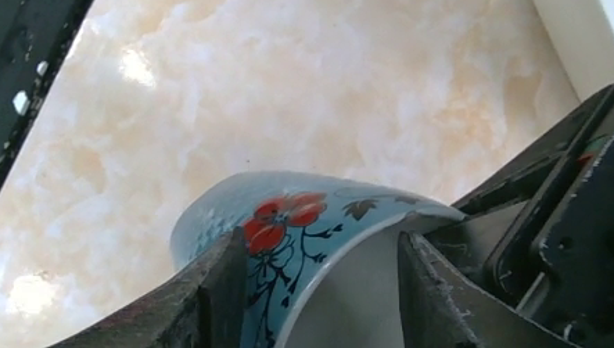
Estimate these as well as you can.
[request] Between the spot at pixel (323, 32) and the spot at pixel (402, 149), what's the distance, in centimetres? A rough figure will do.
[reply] About 8 centimetres
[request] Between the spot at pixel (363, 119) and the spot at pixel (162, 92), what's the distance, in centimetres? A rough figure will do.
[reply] About 11 centimetres
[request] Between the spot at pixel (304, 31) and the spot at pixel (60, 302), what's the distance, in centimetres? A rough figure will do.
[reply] About 18 centimetres
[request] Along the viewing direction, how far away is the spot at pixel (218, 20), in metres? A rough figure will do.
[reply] About 0.30 metres
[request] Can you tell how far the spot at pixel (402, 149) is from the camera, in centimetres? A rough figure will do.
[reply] About 35 centimetres
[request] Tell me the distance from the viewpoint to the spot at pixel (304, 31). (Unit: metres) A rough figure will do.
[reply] About 0.32 metres
